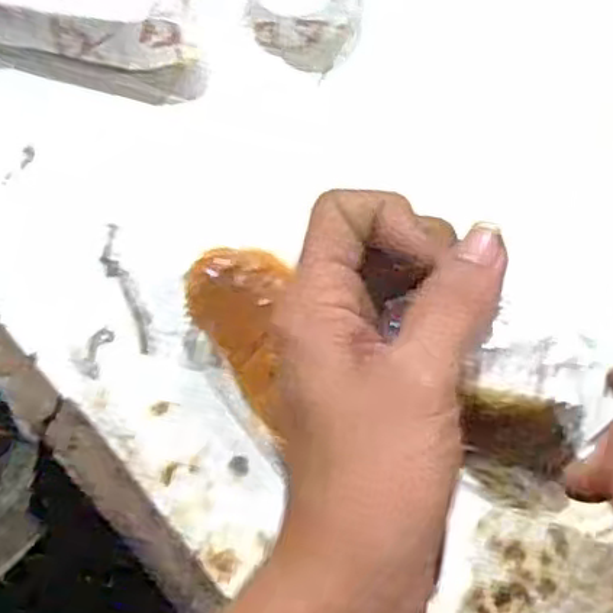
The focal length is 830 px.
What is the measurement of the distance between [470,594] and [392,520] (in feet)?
0.73

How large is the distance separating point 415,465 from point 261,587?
5.1 cm

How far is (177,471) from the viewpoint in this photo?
1.484 ft

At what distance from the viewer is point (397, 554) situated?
0.23m

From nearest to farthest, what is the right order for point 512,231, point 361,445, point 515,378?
point 361,445 → point 515,378 → point 512,231

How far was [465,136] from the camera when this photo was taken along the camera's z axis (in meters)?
0.49

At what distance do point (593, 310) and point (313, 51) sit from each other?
0.23m

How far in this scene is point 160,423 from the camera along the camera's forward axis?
459 mm

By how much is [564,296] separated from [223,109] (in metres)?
0.23

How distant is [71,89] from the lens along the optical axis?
512 mm

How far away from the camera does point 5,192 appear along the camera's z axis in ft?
1.64

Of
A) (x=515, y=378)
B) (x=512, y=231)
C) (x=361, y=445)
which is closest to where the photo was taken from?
(x=361, y=445)

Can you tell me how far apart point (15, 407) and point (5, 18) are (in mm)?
225

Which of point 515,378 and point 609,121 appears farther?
point 609,121

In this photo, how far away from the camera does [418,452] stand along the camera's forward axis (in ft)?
0.73

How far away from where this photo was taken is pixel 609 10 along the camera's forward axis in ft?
1.62

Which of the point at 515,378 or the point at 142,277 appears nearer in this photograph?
the point at 515,378

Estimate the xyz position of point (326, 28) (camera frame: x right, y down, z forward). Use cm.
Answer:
(1.3, -16.8, 48.8)

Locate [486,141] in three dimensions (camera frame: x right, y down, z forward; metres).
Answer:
(0.110, -0.101, 0.489)

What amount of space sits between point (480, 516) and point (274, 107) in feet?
0.86

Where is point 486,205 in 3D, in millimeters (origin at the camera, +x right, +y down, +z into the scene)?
(107, -61, 481)

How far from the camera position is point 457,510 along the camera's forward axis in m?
0.43
